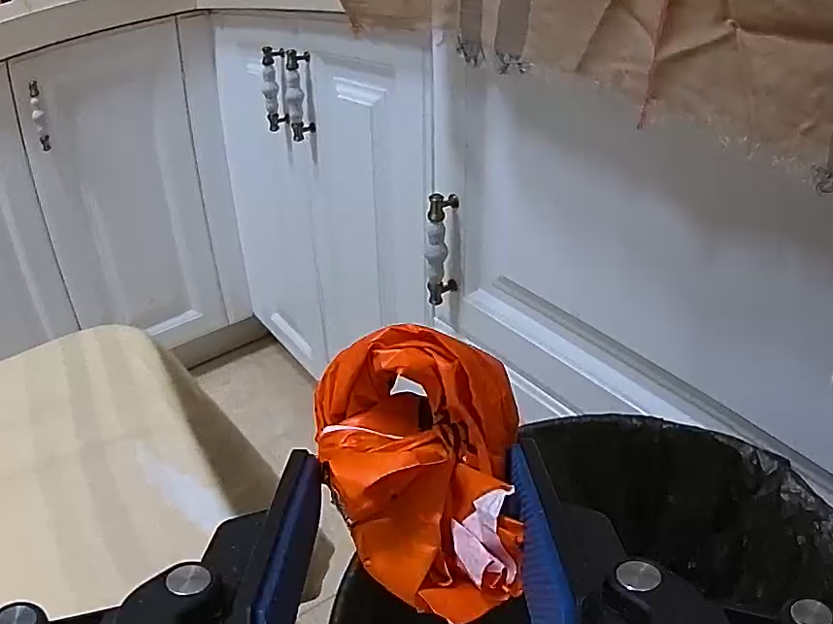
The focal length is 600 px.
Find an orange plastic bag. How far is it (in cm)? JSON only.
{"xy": [416, 470], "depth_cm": 10.8}
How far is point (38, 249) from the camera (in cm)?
89.2
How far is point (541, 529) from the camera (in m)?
0.091
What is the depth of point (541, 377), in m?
0.555
